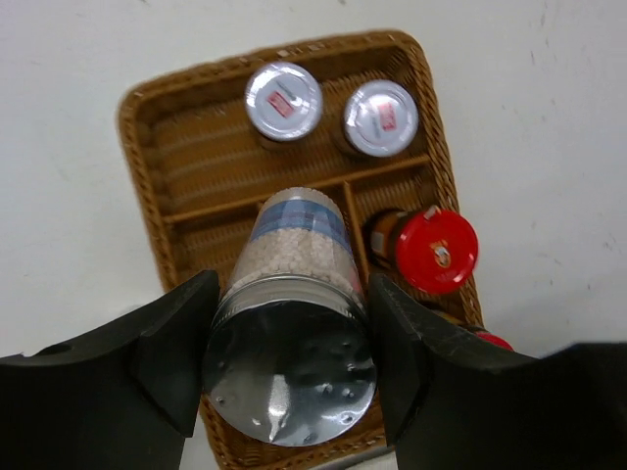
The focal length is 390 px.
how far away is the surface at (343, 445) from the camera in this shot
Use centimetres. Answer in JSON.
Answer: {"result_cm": 38.9}
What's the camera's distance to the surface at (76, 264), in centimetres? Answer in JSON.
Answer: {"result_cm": 40.1}
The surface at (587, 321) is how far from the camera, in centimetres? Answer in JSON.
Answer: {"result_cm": 47.4}
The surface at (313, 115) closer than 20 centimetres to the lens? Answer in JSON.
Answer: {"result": false}
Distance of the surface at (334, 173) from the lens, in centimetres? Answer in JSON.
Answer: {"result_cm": 41.7}
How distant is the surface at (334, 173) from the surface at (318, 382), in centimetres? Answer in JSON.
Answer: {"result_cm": 32.4}
